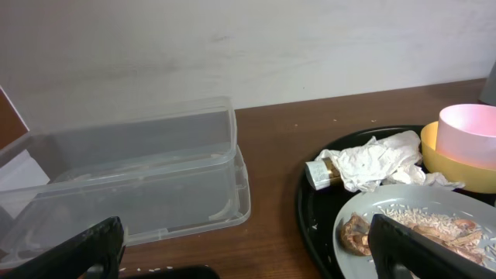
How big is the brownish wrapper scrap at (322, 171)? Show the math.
True size ≈ 4.2 cm
Endpoints: (317, 157), (327, 186)
Apparent size = sqrt((327 - 317)^2 + (186 - 157)^2) = 31 px
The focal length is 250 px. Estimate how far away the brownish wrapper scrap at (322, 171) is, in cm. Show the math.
Depth = focal length * true size / apparent size = 250 * 4.2 / 31 = 33.9 cm
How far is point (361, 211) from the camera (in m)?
0.29
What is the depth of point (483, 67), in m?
0.60
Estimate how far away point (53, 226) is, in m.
0.29
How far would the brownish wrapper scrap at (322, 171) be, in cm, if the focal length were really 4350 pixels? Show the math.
Depth = focal length * true size / apparent size = 4350 * 4.2 / 31 = 589.4 cm
